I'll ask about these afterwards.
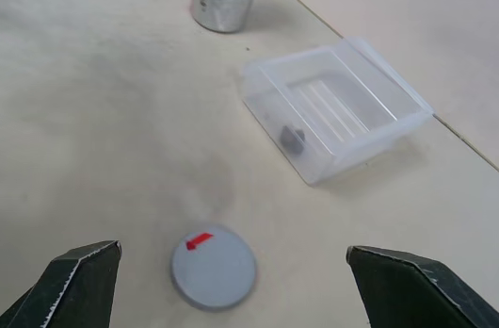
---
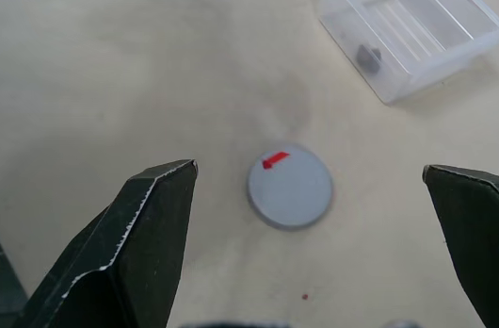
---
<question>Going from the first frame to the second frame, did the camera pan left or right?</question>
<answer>left</answer>
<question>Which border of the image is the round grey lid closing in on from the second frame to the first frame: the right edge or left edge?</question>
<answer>left edge</answer>
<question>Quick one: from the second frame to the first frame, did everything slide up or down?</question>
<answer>down</answer>
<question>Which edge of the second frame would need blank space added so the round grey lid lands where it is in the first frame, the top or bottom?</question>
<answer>top</answer>
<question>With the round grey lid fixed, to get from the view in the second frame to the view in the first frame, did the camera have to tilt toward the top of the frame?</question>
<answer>yes</answer>
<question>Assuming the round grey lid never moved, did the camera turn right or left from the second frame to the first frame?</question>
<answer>right</answer>
